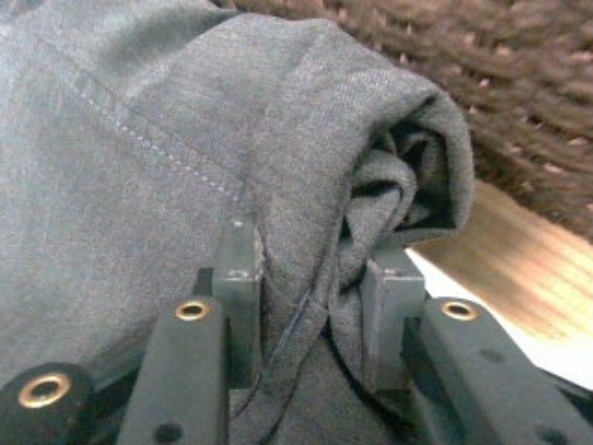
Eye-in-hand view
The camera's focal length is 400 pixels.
**So how far away from us is the point at column 182, row 349 in this picture in cm? Return JSON.**
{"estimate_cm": 5.7}

**From the camera's point of view, which is nearer: the point at column 486, row 240 or the point at column 162, row 210? Return JSON.**
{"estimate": "point at column 162, row 210"}

**The point at column 212, row 175 — depth in cm? Return JSON.**
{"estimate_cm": 9.8}

**Estimate how far from the lens the point at column 184, row 223 is. (in cm) Return JSON.**
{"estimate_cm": 10.0}

